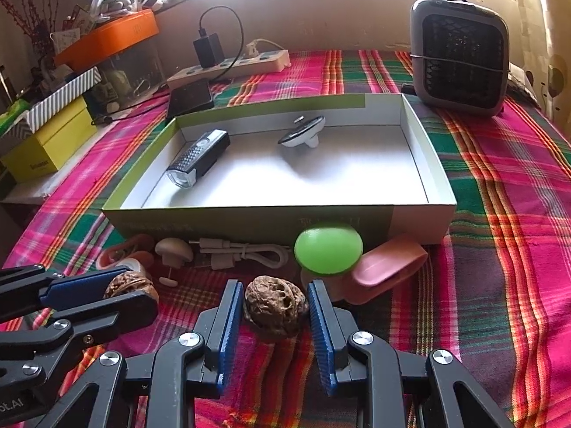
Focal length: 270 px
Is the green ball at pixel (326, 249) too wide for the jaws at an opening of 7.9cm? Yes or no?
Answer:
No
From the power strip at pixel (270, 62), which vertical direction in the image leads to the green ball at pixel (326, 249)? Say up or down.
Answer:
Down
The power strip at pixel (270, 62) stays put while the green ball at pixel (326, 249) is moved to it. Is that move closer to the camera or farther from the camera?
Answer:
Farther
